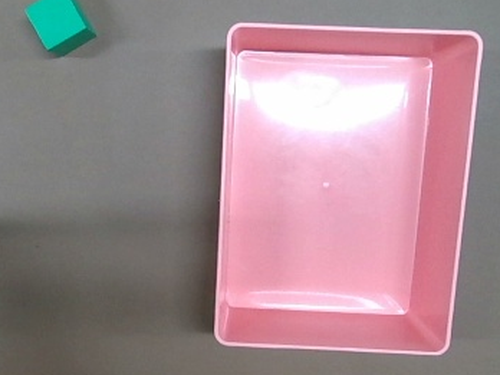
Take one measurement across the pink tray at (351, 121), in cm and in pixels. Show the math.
Physical span ≈ 32.7 cm
Edge pixels: (341, 348), (355, 28)
Apparent span = √((355 - 341)² + (348 - 28)²) = 320 px
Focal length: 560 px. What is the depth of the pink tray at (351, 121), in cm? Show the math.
Distance = focal length × physical span / apparent span = 560 × 32.7 / 320 = 57.2 cm
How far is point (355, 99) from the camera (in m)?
0.626
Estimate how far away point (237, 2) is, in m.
0.615
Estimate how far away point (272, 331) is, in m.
0.610
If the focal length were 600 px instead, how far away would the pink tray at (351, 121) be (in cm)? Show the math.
Distance = focal length × physical span / apparent span = 600 × 32.7 / 320 = 61.3 cm
